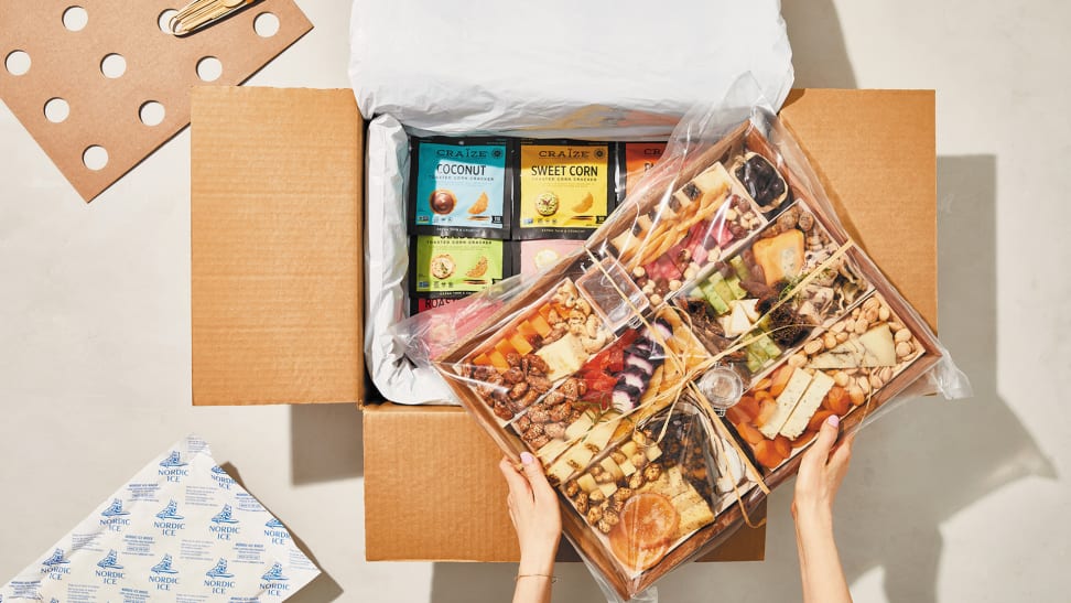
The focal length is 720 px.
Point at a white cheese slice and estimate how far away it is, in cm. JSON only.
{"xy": [861, 351], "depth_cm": 80.8}
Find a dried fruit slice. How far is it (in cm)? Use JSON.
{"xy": [645, 530], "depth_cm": 82.1}
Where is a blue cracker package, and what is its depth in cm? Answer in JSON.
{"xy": [461, 186], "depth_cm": 98.3}
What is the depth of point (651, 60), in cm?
84.4
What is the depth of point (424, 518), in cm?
88.8
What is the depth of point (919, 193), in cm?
85.9
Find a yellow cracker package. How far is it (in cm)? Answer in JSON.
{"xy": [563, 189], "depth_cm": 98.1}
